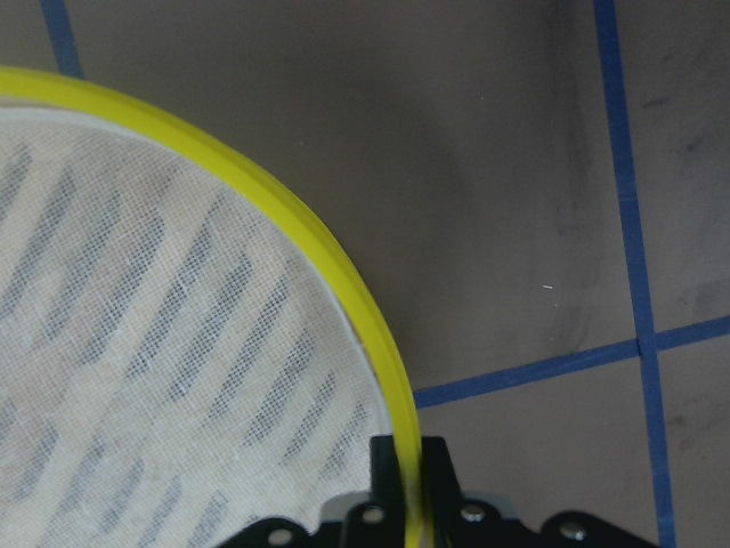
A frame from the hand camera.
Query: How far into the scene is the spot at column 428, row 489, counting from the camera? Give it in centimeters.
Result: Around 13.4 cm.
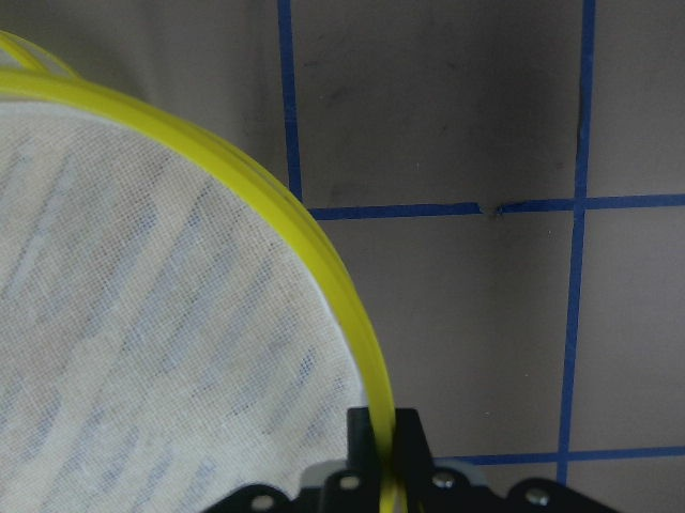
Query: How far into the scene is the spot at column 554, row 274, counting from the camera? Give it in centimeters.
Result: Around 42.5 cm.
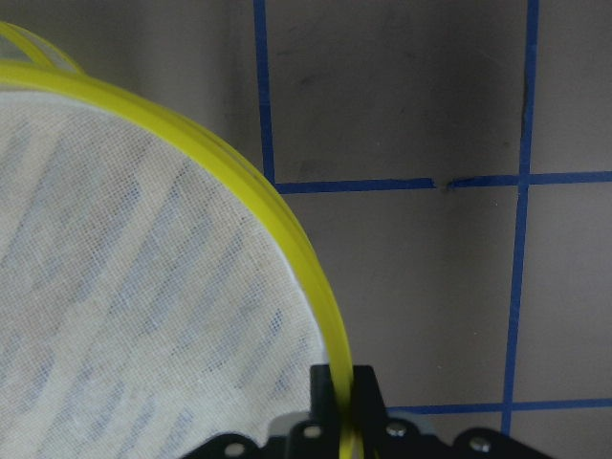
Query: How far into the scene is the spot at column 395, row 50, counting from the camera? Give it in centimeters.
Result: Around 38.6 cm.
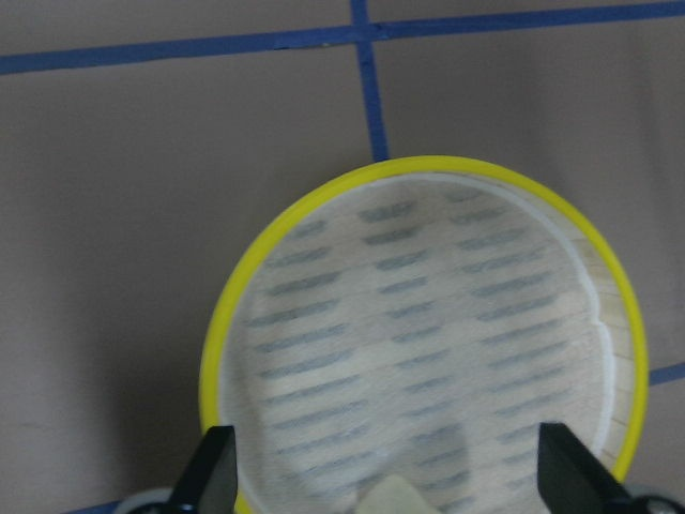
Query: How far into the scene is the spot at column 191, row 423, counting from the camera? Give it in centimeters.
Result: Around 27.2 cm.
